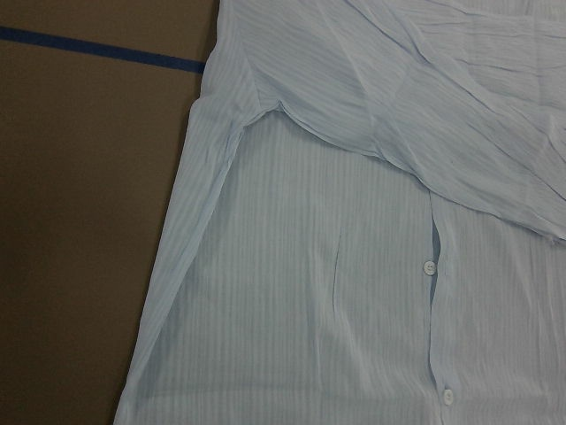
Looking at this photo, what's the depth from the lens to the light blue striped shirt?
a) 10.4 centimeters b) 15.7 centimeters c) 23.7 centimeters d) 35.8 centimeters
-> d
